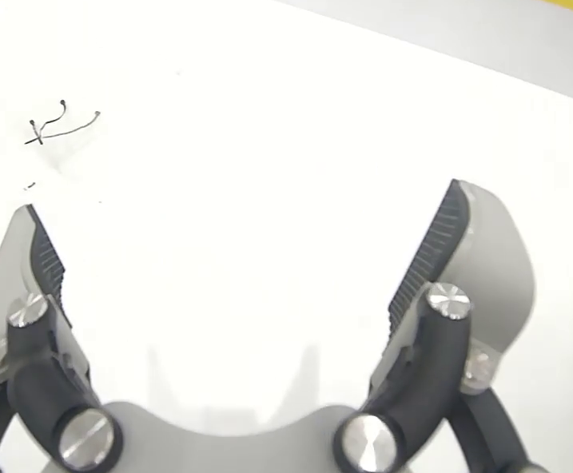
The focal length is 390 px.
In this image, the depth of the point at 555,377 is roughly 0.330 m.
Seen from the camera, the point at 321,298 lies at a depth of 0.337 m.
In this image, the depth of the point at 69,109 is roughly 0.390 m.
Seen from the camera, the point at 505,17 lies at a depth of 1.584 m.
In this image, the depth of the point at 338,117 is roughly 0.416 m.
